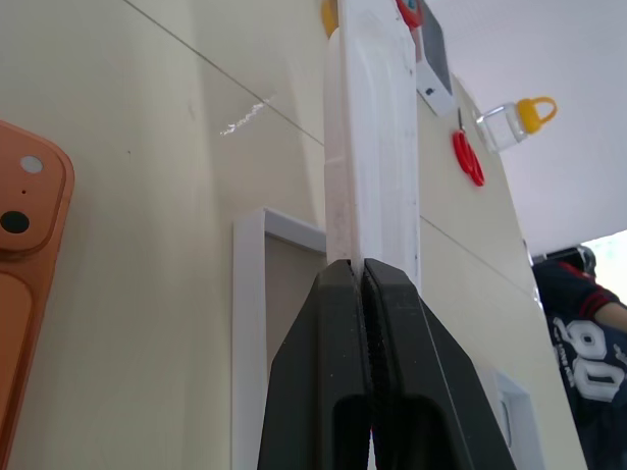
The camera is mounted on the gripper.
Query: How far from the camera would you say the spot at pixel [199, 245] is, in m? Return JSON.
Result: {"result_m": 0.183}
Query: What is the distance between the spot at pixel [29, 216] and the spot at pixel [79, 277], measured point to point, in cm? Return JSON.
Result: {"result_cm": 2.9}
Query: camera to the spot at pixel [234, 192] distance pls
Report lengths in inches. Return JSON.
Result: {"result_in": 8.3}
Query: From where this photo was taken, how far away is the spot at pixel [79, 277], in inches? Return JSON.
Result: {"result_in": 5.5}
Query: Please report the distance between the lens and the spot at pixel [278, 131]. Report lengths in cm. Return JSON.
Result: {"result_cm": 25.7}
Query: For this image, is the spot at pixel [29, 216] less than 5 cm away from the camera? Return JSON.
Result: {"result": false}
